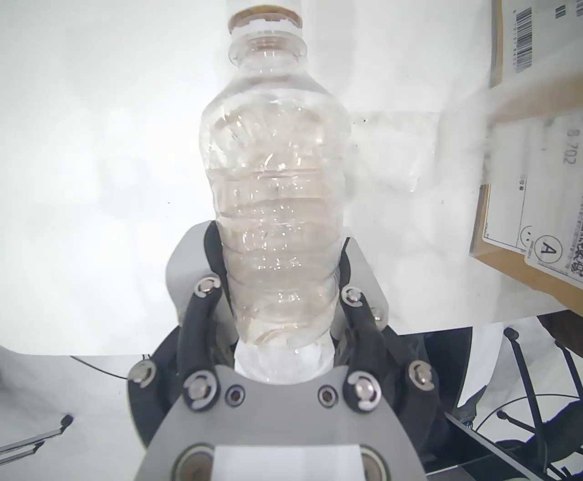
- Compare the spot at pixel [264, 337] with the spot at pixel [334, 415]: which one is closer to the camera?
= spot at pixel [334, 415]
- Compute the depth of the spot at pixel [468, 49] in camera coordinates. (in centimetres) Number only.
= 11.4
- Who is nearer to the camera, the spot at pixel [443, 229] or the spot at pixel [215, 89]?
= spot at pixel [215, 89]
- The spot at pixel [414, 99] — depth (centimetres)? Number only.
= 12.3
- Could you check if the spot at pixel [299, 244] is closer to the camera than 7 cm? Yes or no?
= No.
